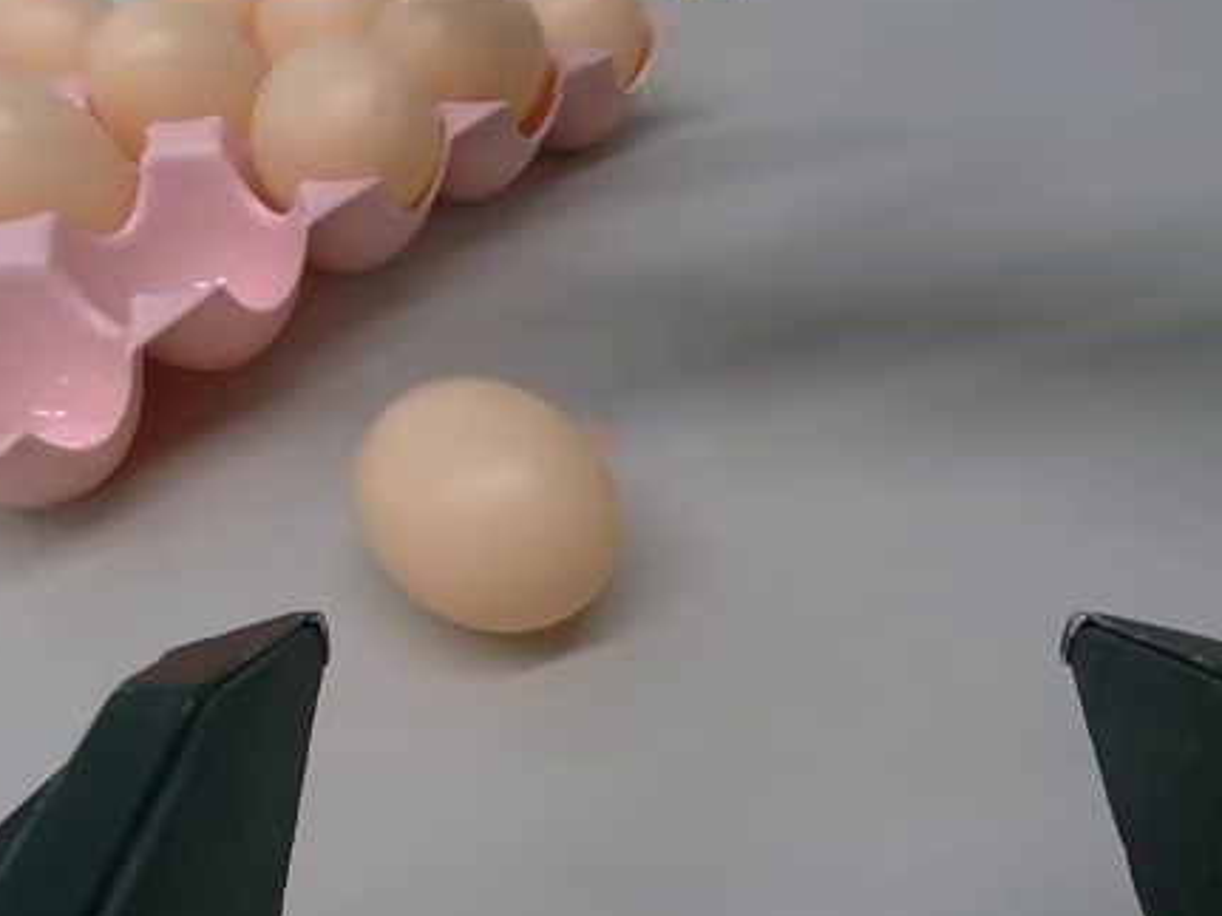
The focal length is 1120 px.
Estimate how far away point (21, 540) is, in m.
0.208
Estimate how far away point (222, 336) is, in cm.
22.1
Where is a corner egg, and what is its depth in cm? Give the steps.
Position in the image: (341, 112)
Opposite edges: (253, 123), (440, 123)
Span in pixels = 440 − 253 = 187 px
Actual span ≈ 4.0 cm
Depth = focal length × actual span / span in pixels = 1120 × 4.0 / 187 = 24.0 cm
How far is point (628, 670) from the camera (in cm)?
18.3
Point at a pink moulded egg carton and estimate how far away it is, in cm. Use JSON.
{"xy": [177, 259], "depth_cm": 24.2}
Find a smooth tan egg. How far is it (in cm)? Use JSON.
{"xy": [1, 151], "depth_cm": 22.6}
